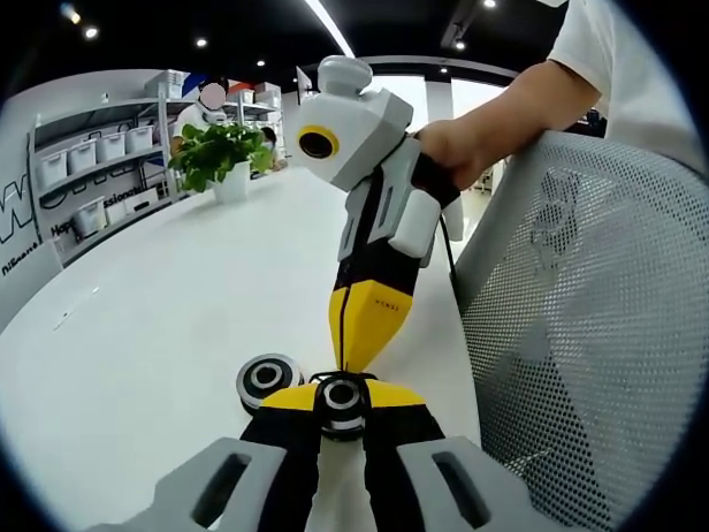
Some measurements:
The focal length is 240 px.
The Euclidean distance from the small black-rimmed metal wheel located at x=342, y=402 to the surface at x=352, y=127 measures 15.3 centimetres.
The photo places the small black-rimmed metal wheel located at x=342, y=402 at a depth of 11.2 centimetres.
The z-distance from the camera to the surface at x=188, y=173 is 62.3 centimetres.
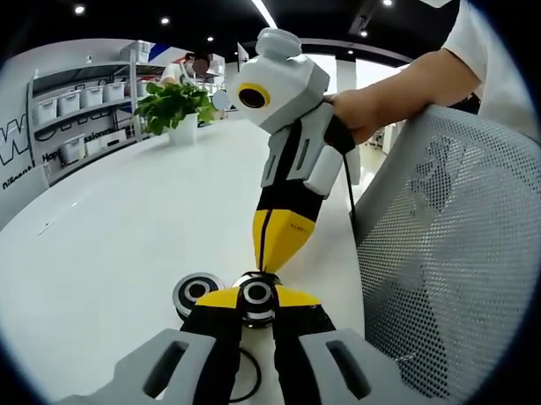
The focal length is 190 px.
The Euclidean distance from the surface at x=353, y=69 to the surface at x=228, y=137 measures 583.7 centimetres.
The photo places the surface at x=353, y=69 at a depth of 424.7 centimetres.
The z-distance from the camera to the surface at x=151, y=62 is 216.9 centimetres.
